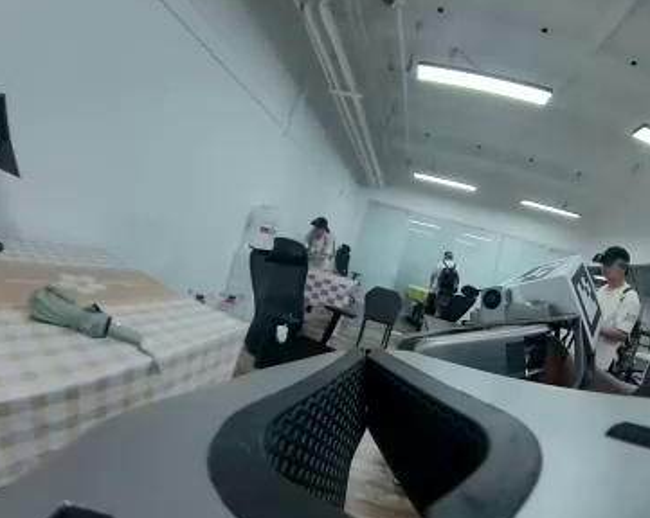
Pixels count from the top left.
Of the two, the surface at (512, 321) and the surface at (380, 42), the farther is the surface at (380, 42).
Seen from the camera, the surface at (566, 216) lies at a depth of 4.31 m.
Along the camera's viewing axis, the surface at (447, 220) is 5.04 m out.
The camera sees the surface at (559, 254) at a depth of 4.35 m.
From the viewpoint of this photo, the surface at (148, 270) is 1.74 m away.
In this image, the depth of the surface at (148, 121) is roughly 1.36 m.
